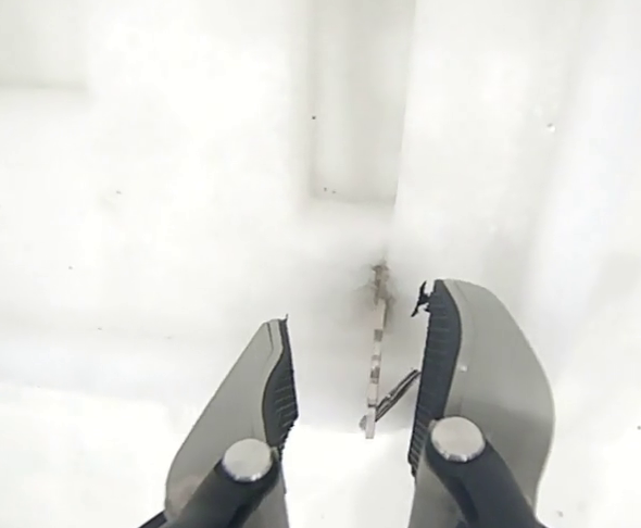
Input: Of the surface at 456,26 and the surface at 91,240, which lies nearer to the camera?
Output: surface at 456,26
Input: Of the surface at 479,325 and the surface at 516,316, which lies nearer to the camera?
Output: surface at 479,325
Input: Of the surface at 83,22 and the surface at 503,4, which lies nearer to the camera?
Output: surface at 503,4
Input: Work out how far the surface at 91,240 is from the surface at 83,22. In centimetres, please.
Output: 6.8
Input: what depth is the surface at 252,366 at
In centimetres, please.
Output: 11.2
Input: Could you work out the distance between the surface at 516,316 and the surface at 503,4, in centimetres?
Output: 8.9
